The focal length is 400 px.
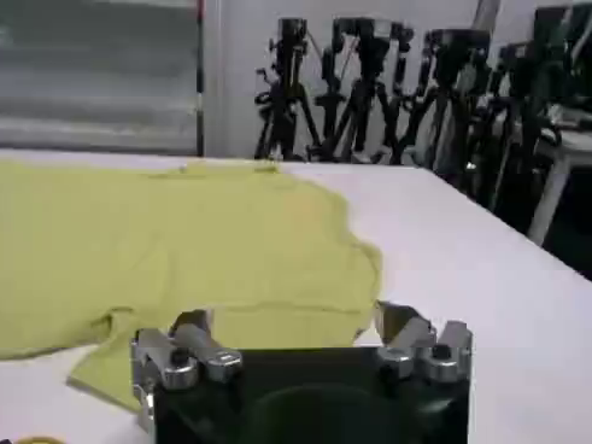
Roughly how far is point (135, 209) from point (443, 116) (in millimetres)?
1149

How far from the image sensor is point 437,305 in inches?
13.88

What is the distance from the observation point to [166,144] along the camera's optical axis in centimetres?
109.5

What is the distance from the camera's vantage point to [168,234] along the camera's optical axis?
437mm

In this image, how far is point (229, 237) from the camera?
0.443 m

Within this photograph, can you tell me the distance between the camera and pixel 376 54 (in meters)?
1.238

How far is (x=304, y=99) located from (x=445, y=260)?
0.956 m

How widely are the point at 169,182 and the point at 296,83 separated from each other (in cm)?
67.8

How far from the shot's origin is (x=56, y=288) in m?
0.329

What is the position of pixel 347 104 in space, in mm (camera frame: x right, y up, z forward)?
(168, 382, 1313)

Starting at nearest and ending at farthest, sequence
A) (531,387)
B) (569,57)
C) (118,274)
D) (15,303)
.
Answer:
(531,387)
(15,303)
(118,274)
(569,57)

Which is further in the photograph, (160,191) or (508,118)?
(508,118)

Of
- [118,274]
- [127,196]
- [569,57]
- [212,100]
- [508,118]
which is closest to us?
[118,274]

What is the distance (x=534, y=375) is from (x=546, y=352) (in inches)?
1.32

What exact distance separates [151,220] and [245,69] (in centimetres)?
127.5

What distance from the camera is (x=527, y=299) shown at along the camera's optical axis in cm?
37.3

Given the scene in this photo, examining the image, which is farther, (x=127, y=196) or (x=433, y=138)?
(x=433, y=138)

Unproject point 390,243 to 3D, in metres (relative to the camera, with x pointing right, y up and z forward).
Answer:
(0.108, -0.024, 0.463)

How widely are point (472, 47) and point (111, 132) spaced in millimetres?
1094

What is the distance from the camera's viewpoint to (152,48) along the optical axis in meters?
1.377

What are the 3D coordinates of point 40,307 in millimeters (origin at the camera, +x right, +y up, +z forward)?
(-201, -67, 306)

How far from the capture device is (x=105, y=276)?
0.352 meters

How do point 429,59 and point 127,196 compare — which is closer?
point 127,196
